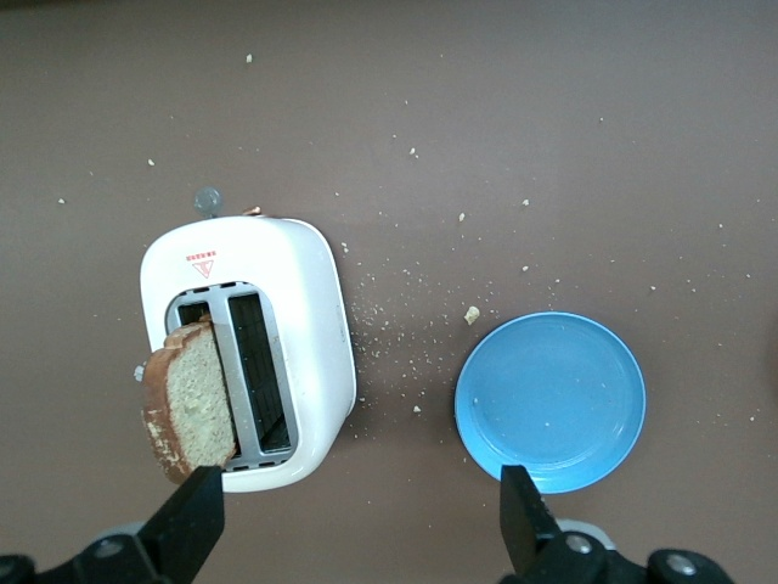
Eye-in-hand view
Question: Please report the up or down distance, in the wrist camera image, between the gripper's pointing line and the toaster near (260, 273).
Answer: up by 6.3 centimeters

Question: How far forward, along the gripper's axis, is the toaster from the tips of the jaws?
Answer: 19.8 centimeters

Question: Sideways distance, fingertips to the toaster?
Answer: left by 9.0 centimeters

